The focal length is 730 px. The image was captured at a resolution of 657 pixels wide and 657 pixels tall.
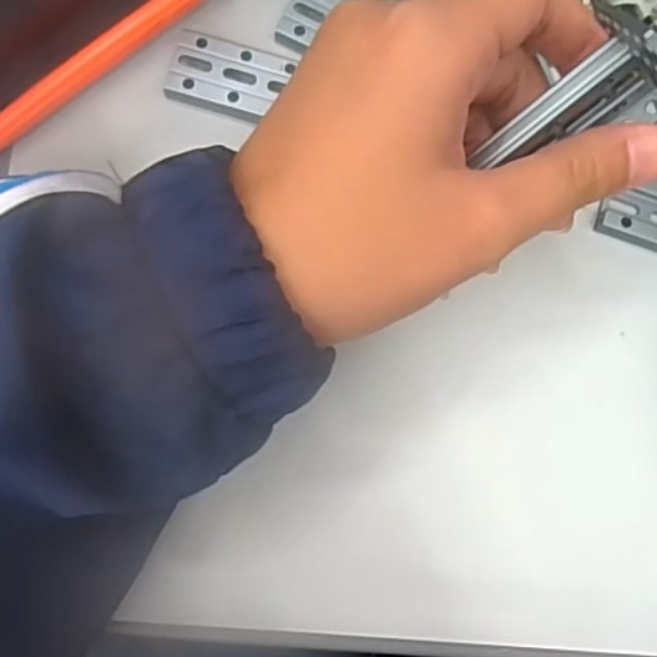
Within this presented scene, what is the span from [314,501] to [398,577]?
37 mm

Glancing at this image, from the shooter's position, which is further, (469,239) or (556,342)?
(556,342)

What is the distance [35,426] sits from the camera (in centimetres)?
15.6

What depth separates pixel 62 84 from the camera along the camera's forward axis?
24.1 centimetres

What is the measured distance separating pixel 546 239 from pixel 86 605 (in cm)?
18.7

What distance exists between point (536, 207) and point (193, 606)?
153mm

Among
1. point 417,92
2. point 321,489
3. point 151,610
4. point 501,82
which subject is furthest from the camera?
point 321,489

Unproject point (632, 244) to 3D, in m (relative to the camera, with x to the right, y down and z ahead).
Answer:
(0.109, -0.030, 0.262)

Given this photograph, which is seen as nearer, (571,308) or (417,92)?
(417,92)

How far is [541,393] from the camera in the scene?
0.26 meters

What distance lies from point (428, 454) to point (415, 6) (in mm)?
145

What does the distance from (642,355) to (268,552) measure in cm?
14.5

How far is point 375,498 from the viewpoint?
0.25 metres

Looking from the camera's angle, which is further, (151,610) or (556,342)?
(556,342)

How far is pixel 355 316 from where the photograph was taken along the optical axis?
171 millimetres

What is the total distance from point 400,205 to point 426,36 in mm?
37

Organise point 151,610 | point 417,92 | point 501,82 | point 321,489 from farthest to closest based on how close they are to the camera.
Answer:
point 321,489, point 151,610, point 501,82, point 417,92

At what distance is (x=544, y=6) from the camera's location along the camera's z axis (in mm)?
181

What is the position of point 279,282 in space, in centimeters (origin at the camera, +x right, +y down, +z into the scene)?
(-1.1, -1.0, 16.6)

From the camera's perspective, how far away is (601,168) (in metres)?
0.19

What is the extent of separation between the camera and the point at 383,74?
161 millimetres

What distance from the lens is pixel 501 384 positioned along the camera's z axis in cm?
25.4

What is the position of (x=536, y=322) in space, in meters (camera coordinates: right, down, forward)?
(0.073, -0.002, 0.257)
